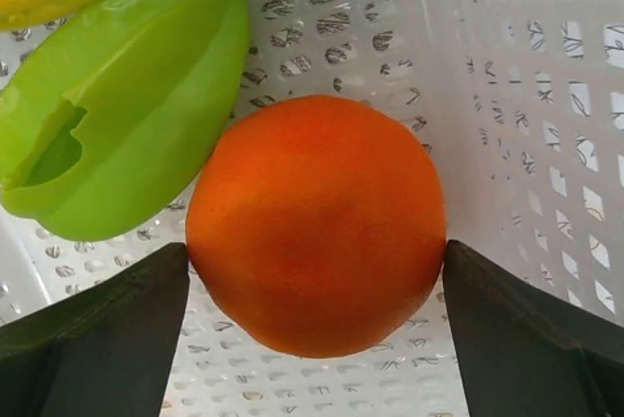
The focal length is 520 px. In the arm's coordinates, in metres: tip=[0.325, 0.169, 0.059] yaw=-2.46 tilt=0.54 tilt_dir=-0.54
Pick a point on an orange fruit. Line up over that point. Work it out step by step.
Orange fruit: at (315, 225)
Where the gripper would land: (315, 255)
Gap right in the image ≈ 0.004 m
Gap up in the image ≈ 0.017 m
Image right, in the arm's axes = (cos(yaw), sin(yaw)) = (cos(-2.46), sin(-2.46)) = (-0.777, -0.630)
Image up, in the arm's axes = (-sin(yaw), cos(yaw)) = (0.630, -0.777)
Move = gap right * image right + gap up * image up = 0.004 * (-0.777, -0.630) + 0.017 * (0.630, -0.777) = (0.008, -0.016) m
New position = tip + move = (0.325, 0.169) + (0.008, -0.016) = (0.333, 0.153) m
Length of the move = sqrt(0.008^2 + (-0.016)^2) = 0.018 m
Already lined up (within 0.02 m)? 0.018 < 0.02, so yes
